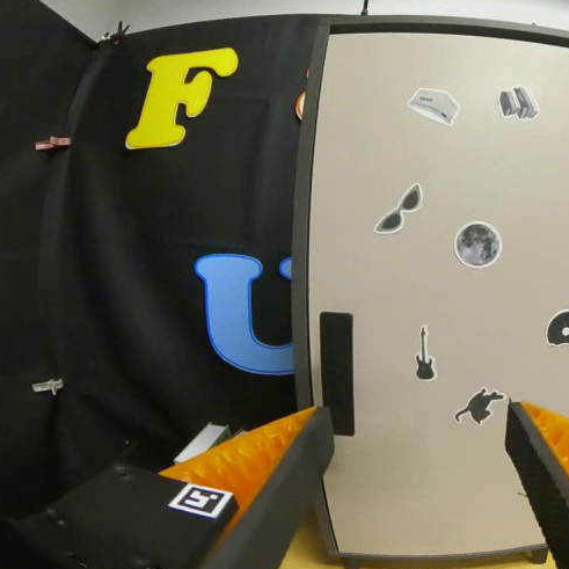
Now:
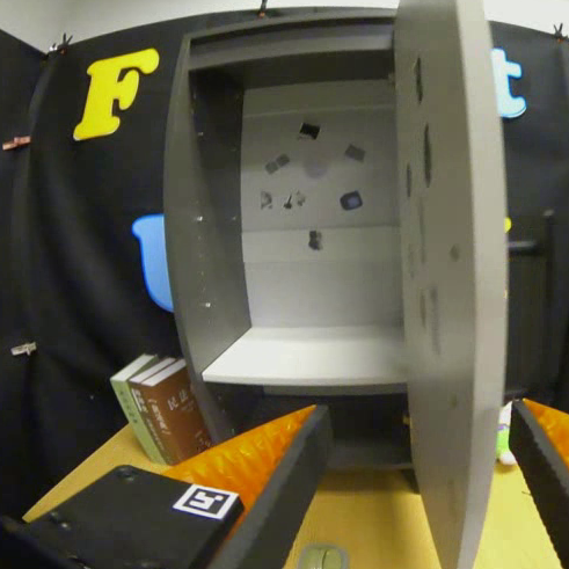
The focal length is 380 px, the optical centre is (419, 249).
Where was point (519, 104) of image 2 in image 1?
out of view
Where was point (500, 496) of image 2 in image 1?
out of view
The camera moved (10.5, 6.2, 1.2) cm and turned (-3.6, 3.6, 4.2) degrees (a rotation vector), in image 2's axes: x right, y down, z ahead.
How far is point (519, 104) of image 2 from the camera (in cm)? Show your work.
In image 1: out of view, so can't triangulate
Depth ≈ 124.5 cm
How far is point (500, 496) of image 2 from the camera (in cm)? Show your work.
In image 1: out of view, so can't triangulate
Depth ≈ 54.2 cm
